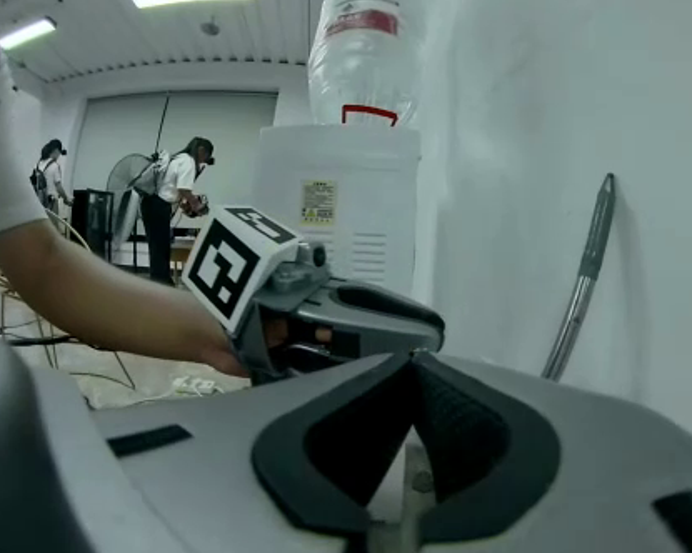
The bottle — depth in centimeters? No need to be exact. Format: JSON -> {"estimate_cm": 36}
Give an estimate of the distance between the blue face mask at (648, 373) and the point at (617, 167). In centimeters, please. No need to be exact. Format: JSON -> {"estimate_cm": null}
